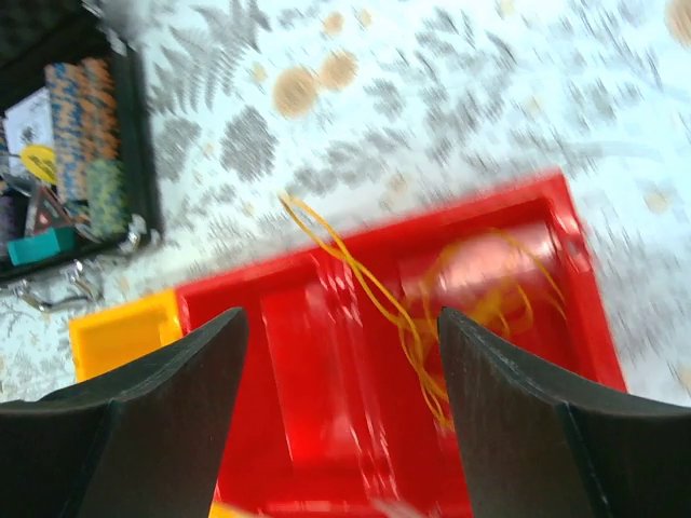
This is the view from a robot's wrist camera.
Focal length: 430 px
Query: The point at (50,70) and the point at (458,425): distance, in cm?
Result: 48.0 centimeters.
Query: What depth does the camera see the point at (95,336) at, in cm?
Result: 33.8 centimeters.
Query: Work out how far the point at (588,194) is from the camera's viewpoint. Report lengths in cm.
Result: 24.6 centimeters.
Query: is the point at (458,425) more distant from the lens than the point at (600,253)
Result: No.
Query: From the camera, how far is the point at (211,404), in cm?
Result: 11.1 centimeters.
